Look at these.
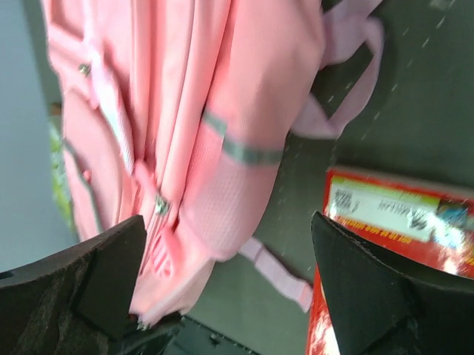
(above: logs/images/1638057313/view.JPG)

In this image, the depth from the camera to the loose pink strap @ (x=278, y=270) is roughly 29 cm.
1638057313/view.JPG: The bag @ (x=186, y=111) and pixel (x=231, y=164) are 5 cm apart.
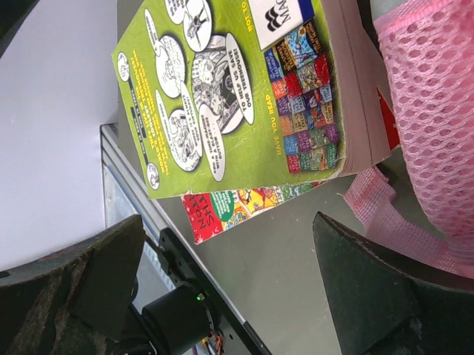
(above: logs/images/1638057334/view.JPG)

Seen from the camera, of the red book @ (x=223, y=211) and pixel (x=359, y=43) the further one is the red book @ (x=223, y=211).
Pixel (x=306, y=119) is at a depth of 11 cm.
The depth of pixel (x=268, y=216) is 22 cm.
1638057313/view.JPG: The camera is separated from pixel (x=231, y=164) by 17 cm.
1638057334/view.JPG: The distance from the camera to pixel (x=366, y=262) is 9 cm.
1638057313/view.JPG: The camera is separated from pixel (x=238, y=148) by 16 cm.
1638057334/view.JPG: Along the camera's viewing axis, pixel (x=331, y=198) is 17 cm out.
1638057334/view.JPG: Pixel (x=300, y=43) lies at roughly 10 cm from the camera.
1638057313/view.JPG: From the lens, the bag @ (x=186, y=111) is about 18 cm away.
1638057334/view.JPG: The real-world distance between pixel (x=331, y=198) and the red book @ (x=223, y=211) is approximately 8 cm.
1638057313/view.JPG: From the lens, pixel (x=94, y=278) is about 9 cm away.
